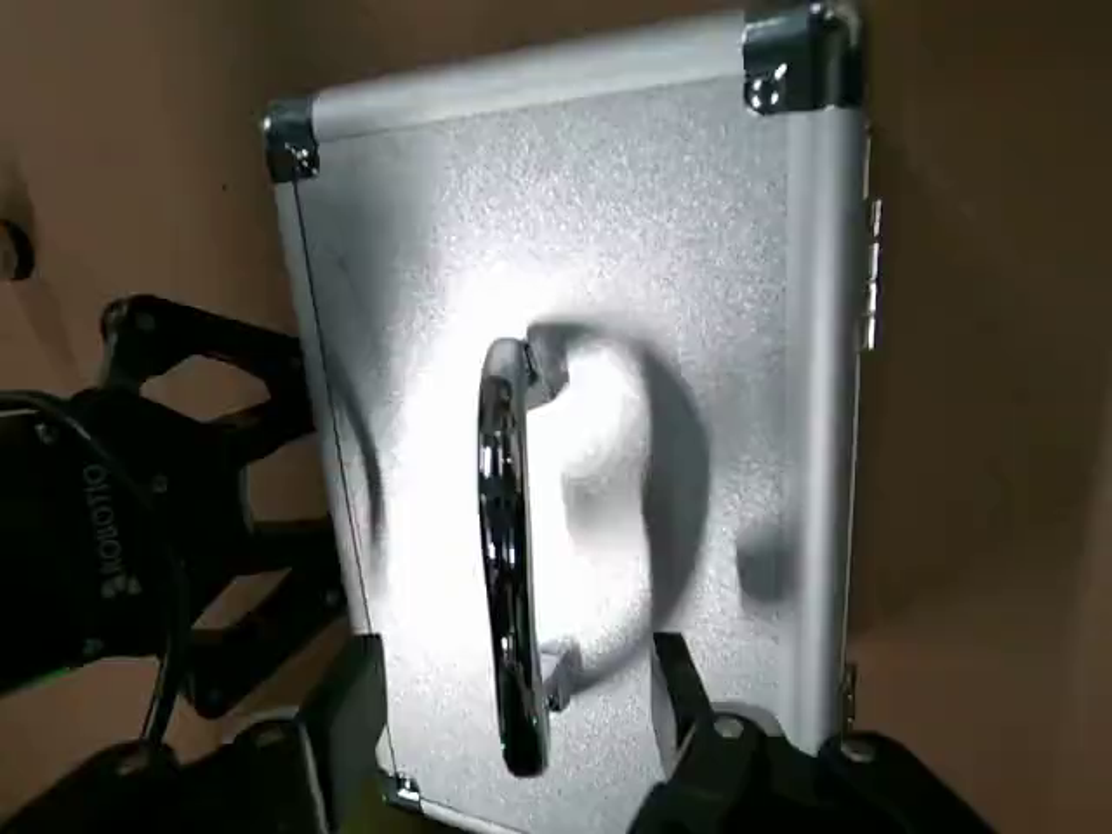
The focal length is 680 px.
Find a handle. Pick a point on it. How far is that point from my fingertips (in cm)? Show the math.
Where the fingertips would meet: pixel (521, 655), depth: about 15.6 cm
Handle: pixel (504, 556), depth: about 14.5 cm
Ahead = object depth - fingertip depth = 14.5 - 15.6 = -1.1 cm
Right of the fingertips: about -0.3 cm
Down from the fingertips: about -2.5 cm
Straight-line distance = sqrt(ahead^2 + right^2 + down^2) = sqrt((-1.1)^2 + (-0.3)^2 + (-2.5)^2) = 2.7 cm
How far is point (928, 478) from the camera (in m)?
0.290
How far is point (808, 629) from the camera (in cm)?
16.9
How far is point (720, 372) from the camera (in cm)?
15.8
